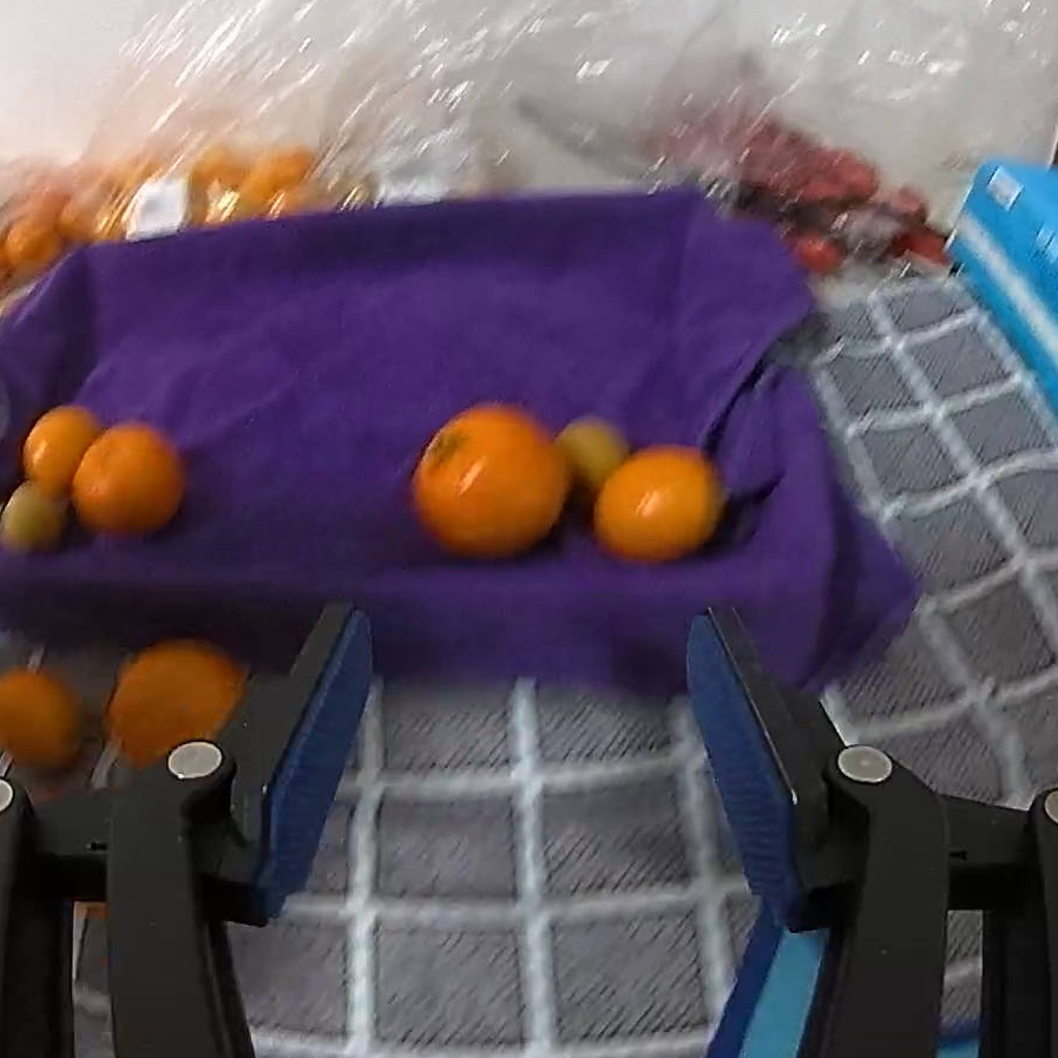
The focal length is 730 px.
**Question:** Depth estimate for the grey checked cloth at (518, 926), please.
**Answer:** 14.7 cm.

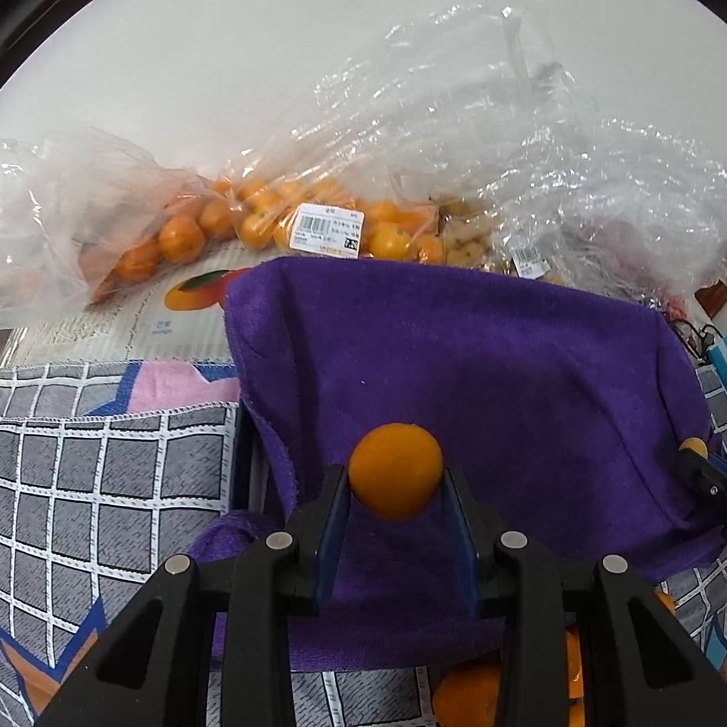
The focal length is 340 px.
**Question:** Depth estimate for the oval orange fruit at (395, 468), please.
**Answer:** 10.9 cm.

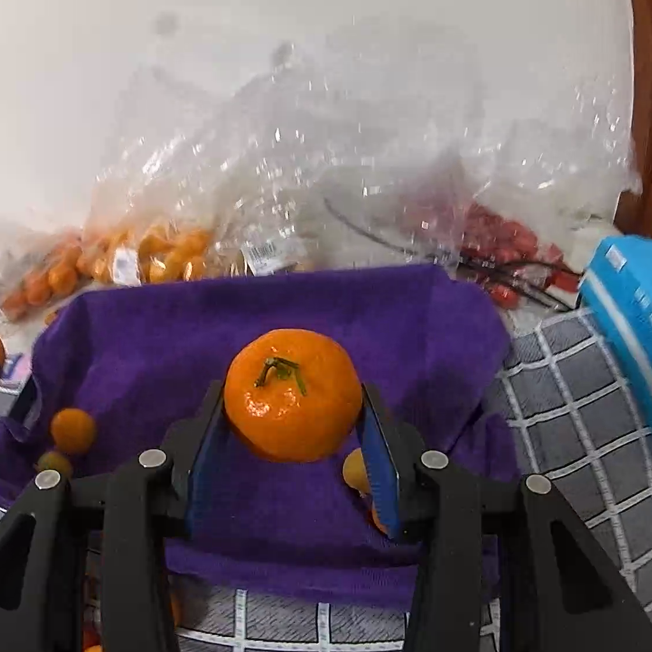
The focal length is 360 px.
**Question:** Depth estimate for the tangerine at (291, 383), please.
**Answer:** 10.2 cm.

